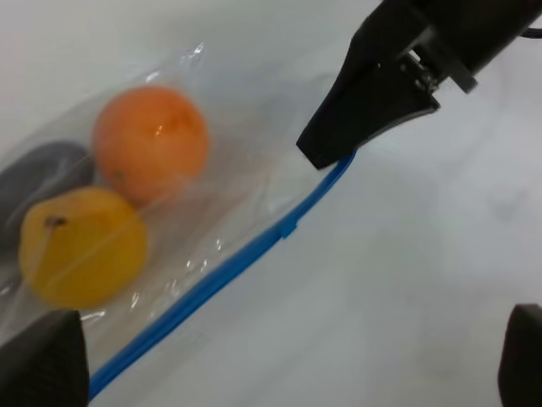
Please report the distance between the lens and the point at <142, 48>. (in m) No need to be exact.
0.48 m.
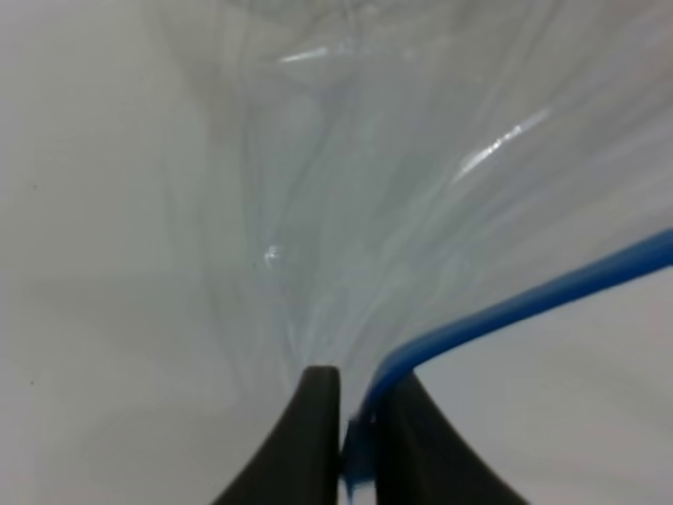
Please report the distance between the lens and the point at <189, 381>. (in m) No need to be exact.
0.15 m.
